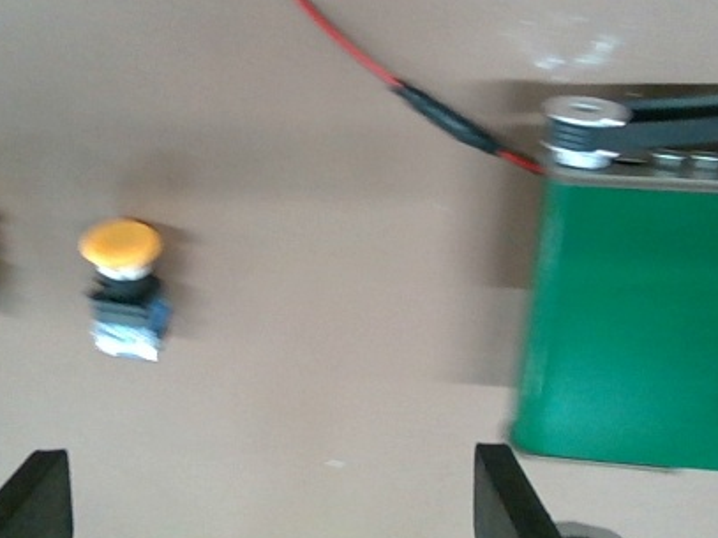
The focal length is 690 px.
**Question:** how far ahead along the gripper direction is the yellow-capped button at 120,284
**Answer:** 212 millimetres ahead.

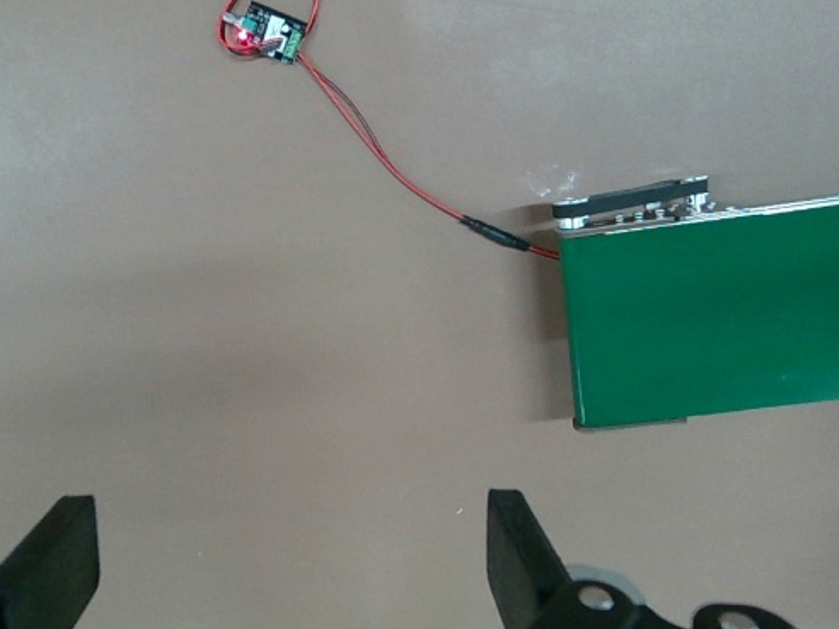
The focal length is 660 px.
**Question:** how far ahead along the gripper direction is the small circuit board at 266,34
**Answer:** 383 millimetres ahead.

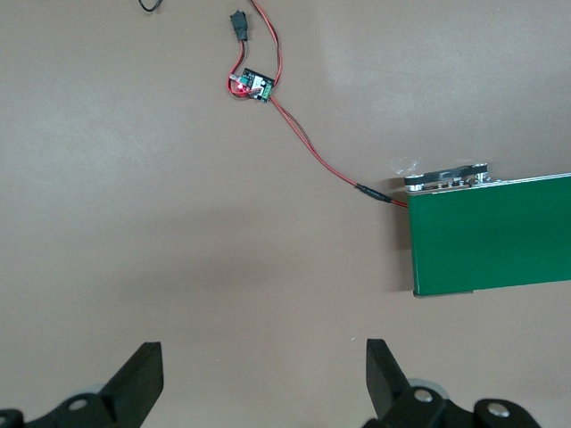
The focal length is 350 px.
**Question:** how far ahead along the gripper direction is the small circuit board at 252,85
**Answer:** 374 millimetres ahead.

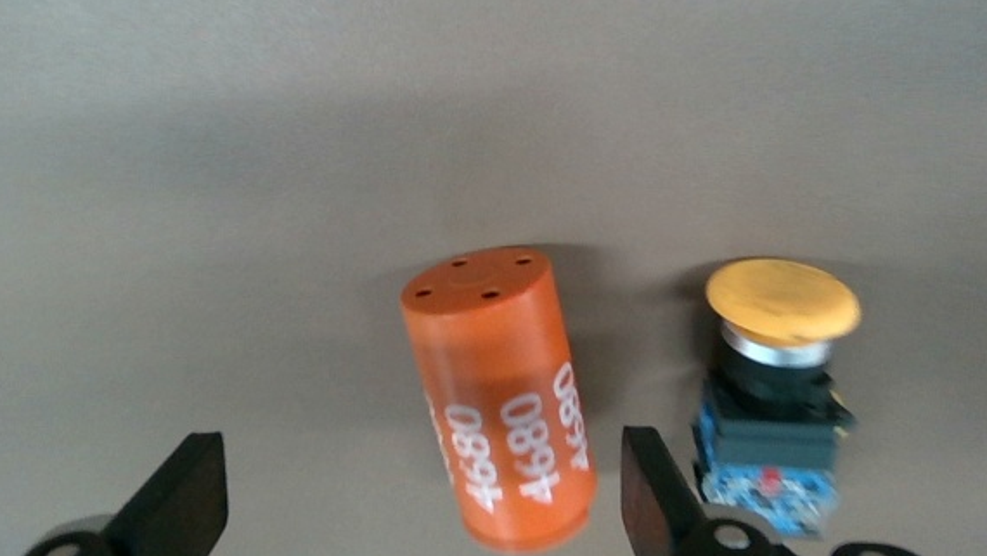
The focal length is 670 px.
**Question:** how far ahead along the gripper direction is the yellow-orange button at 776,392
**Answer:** 23 millimetres ahead.

